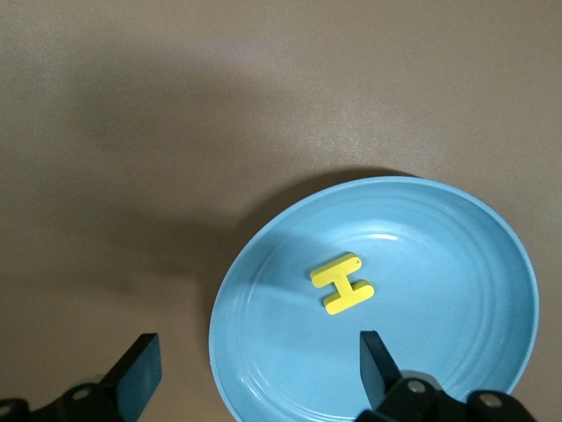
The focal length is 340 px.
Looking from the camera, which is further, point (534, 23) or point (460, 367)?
point (460, 367)

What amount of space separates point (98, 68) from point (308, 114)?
112 mm

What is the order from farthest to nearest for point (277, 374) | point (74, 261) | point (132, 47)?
point (277, 374), point (74, 261), point (132, 47)

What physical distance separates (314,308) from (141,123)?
147 millimetres

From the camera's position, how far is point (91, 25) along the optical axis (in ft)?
0.555

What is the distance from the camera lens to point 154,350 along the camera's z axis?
0.143 meters

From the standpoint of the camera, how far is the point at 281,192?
0.197m

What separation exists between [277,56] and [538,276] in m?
0.220

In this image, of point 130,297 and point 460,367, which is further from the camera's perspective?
point 460,367

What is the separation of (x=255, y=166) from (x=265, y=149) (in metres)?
0.011

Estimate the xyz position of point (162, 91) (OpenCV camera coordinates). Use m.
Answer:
(-0.064, -0.064, 0.179)

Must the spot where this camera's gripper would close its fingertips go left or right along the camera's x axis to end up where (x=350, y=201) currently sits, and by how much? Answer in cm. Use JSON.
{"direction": "right", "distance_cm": 4.9}

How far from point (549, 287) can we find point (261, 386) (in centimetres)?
20.4

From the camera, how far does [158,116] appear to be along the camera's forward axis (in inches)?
7.17

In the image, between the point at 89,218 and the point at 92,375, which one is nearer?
the point at 89,218

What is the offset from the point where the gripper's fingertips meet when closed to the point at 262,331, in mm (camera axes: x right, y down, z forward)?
(-2, 14, 48)

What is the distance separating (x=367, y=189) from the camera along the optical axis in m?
0.182

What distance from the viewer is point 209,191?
194 mm

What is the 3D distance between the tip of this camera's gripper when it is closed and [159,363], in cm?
4.7

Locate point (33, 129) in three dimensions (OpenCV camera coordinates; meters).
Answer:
(-0.132, -0.044, 0.179)

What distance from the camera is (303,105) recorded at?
187 millimetres

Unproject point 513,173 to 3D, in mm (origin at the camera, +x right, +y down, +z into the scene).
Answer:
(141, -24, 206)

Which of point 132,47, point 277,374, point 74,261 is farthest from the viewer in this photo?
point 277,374

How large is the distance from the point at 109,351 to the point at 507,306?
0.253 meters

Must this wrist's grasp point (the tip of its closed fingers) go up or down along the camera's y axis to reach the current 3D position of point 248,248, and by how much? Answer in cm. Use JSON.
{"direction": "up", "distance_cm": 4.1}

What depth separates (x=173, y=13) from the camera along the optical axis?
17.1 cm

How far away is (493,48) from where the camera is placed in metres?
0.187
